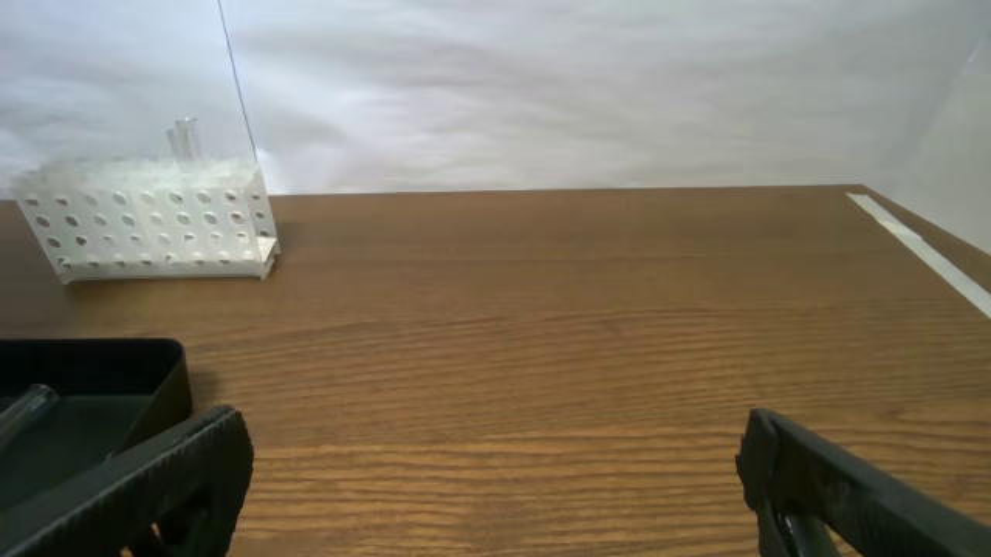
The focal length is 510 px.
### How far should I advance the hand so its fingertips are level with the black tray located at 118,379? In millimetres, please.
roughly 184 mm

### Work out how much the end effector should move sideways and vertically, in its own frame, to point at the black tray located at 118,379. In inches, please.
10 in left, 5 in down

